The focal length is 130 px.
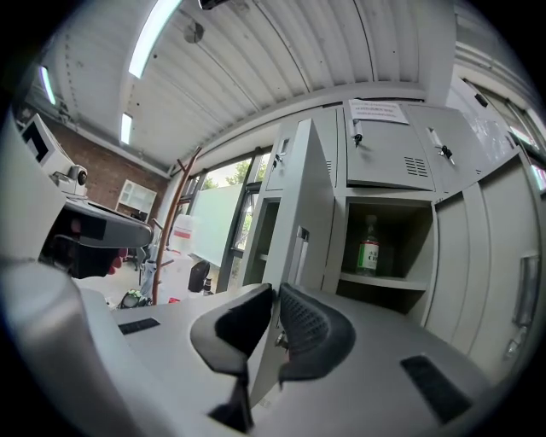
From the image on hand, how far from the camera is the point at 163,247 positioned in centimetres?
64.7

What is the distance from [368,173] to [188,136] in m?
3.350

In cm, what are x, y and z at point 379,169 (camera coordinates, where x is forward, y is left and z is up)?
(28.8, -28.7, 13.8)

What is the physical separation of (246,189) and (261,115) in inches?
42.51

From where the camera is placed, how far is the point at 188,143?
98.00 inches

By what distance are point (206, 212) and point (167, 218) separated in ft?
6.045

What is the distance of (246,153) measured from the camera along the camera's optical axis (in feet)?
7.110

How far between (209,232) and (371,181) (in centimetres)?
232.9

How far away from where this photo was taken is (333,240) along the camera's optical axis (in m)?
0.324

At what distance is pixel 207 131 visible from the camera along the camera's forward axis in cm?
210.4

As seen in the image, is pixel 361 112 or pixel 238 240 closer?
pixel 361 112

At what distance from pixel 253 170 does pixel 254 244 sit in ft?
5.323

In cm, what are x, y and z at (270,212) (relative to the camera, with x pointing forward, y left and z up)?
(53.1, 1.6, 3.0)

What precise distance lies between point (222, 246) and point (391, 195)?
1.962 metres

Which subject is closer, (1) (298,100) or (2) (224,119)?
(1) (298,100)

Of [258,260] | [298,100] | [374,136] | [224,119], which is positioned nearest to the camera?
[374,136]

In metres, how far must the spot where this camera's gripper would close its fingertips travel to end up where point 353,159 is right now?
0.395

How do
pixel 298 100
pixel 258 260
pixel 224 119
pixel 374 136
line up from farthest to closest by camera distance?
pixel 224 119
pixel 298 100
pixel 258 260
pixel 374 136

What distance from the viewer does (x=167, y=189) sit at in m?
3.552

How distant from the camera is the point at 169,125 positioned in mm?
1909

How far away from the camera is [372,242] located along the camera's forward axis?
357 mm

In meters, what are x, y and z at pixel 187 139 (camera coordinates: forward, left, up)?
(2.350, 1.992, 1.818)

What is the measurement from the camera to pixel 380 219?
16.17 inches

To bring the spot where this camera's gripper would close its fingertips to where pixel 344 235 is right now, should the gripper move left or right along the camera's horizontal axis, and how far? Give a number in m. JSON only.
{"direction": "right", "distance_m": 0.191}

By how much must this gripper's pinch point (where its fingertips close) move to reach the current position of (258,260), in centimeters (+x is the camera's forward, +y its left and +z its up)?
(38.8, 5.6, -10.9)

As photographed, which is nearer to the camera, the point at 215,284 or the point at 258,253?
the point at 258,253

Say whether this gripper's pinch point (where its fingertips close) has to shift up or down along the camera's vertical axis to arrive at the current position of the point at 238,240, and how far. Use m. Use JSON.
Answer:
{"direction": "down", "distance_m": 0.221}
